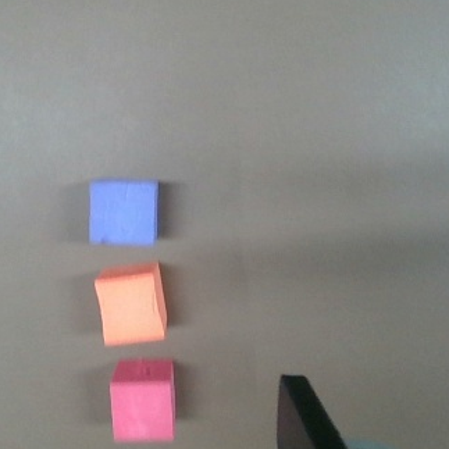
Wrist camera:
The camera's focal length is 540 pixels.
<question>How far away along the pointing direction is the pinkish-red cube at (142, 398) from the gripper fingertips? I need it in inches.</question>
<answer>About 13.7 inches.</answer>
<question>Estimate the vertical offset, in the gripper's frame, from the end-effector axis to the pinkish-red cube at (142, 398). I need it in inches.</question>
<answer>Down by 6.3 inches.</answer>
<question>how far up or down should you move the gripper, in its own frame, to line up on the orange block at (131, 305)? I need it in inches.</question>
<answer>Down by 2.7 inches.</answer>
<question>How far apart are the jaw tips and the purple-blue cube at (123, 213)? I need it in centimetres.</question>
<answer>About 35.0 centimetres.</answer>
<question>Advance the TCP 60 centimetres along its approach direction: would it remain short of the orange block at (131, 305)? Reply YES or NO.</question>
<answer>NO.</answer>
